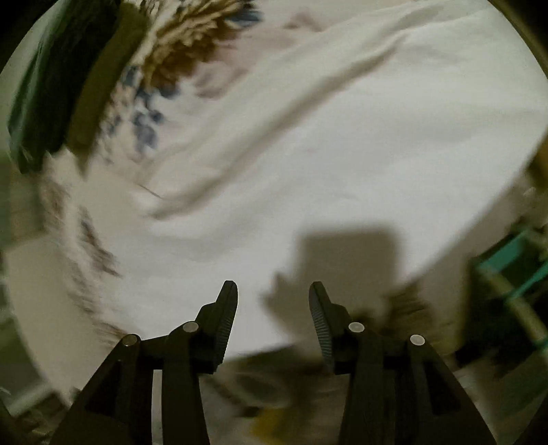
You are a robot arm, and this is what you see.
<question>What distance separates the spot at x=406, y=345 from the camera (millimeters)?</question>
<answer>about 63 millimeters</answer>
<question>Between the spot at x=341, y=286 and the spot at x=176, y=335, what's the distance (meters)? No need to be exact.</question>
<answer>about 0.14 meters</answer>
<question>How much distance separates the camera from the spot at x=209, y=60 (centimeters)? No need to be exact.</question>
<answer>about 15 centimeters</answer>
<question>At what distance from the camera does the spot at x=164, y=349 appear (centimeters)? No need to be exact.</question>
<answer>about 7 centimeters</answer>
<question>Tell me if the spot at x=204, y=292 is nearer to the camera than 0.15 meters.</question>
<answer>no</answer>
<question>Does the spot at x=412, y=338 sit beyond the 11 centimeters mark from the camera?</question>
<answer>no</answer>
